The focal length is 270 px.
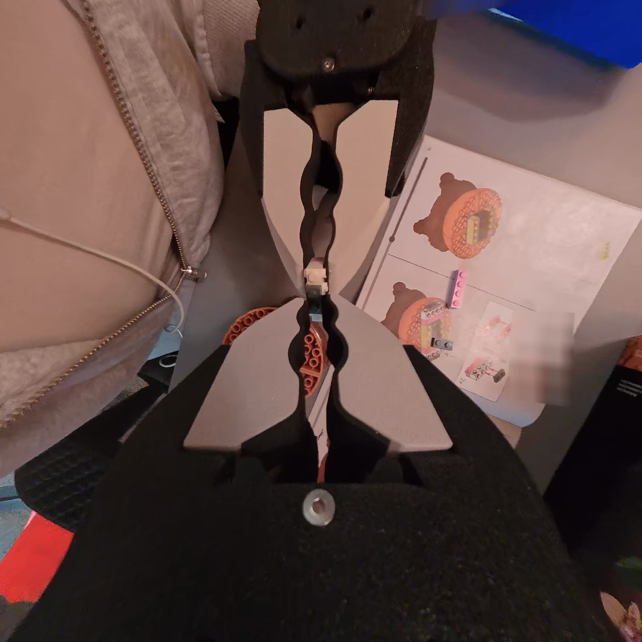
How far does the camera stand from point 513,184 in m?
0.22

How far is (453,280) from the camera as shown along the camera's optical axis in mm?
232

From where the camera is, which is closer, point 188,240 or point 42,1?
point 42,1

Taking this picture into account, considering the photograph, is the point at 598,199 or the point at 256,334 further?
the point at 598,199

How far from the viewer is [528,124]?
21.0 cm

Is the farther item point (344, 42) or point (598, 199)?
point (598, 199)

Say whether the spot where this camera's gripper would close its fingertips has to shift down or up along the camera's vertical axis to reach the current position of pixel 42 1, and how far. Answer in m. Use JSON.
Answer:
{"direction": "up", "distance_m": 0.122}

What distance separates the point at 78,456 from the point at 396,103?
18.19 inches

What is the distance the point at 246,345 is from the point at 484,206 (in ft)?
0.75

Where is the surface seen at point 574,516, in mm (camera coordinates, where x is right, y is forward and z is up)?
(197, 209, -151)

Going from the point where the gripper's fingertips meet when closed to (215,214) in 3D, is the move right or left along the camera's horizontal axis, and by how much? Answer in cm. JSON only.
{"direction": "left", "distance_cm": 9.3}

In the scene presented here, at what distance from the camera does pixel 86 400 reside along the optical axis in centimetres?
20.0

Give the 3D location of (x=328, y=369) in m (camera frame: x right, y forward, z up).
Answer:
(0.007, 0.256, -0.047)

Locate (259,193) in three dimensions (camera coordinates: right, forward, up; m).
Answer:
(-0.032, 0.141, 0.067)

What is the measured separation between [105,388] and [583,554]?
1.239 ft

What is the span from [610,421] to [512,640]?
26.8 centimetres

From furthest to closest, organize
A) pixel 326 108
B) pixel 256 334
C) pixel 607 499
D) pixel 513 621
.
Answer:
pixel 607 499
pixel 326 108
pixel 256 334
pixel 513 621

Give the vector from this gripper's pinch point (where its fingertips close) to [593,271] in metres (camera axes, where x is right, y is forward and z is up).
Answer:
(0.220, 0.073, 0.029)

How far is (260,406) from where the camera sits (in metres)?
0.07

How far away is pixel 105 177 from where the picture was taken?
144mm

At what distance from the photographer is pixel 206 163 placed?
206 millimetres

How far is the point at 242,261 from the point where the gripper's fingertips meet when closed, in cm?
14.1

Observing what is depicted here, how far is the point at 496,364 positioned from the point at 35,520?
1.46 metres

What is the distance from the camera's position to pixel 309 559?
0.04 meters

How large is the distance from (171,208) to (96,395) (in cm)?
15.4

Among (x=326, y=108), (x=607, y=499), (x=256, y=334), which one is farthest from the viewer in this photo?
(x=607, y=499)

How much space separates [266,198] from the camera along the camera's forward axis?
139 mm
